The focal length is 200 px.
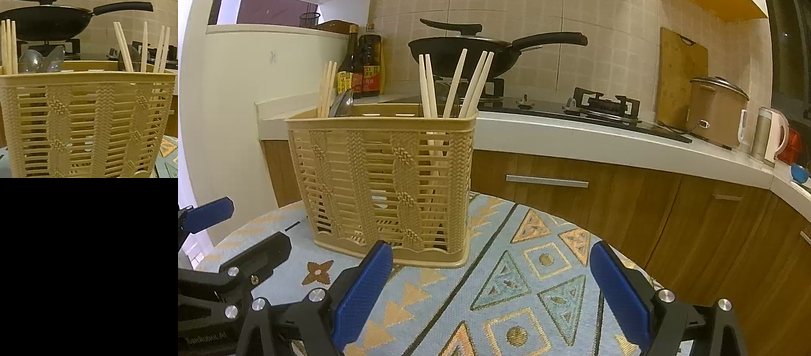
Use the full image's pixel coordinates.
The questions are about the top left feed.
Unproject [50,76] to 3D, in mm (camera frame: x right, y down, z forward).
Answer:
(-32, -10, 166)

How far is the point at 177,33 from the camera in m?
1.125

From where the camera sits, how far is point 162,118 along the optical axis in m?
0.228

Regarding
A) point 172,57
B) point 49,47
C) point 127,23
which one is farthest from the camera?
point 127,23

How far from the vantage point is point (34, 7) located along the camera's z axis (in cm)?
51.6

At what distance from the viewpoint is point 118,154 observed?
21.5cm

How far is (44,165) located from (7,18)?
505 mm

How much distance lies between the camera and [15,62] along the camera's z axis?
0.216 meters

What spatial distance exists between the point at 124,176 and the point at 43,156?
0.108 m

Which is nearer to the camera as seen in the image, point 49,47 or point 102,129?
point 102,129

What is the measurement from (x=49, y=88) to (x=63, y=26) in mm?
465

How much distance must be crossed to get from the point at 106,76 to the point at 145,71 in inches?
3.34

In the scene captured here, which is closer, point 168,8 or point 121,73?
point 121,73

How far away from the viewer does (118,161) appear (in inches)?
8.55

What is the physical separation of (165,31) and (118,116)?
0.433 feet

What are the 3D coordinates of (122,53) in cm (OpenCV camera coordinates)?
(4.1, -4.4, 24.4)

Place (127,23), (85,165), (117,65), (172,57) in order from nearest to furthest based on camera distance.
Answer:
1. (85,165)
2. (117,65)
3. (172,57)
4. (127,23)

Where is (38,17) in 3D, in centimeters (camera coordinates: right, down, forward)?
(-13.5, -20.7, 54.2)

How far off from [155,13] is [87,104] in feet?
3.481

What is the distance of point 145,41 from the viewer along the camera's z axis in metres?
0.246

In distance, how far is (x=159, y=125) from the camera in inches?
9.02

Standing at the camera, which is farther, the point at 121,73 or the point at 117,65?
the point at 117,65

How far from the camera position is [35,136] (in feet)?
0.582
